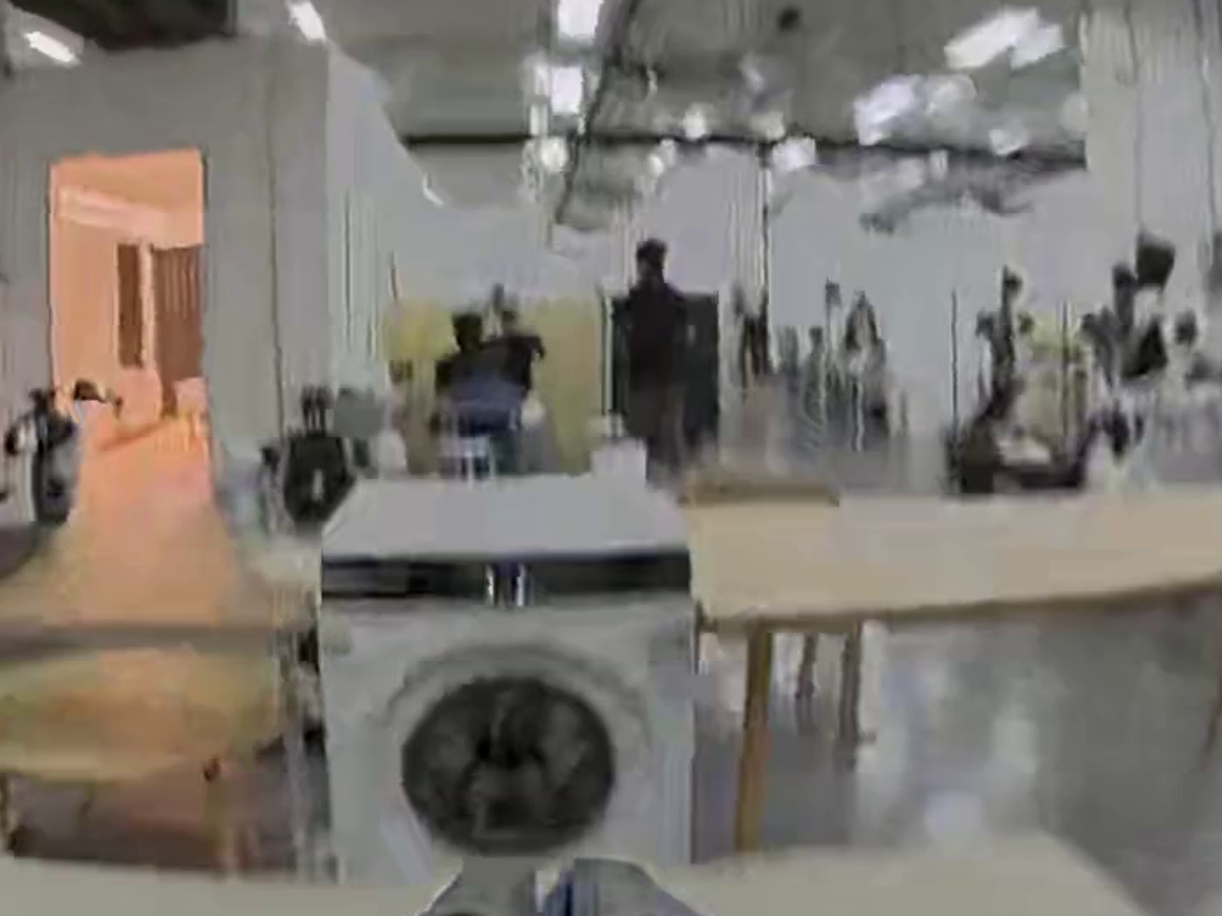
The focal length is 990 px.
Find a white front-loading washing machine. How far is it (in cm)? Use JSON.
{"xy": [504, 628], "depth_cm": 148.8}
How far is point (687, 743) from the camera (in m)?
1.54
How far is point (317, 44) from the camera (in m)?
6.13
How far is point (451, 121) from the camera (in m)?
8.01
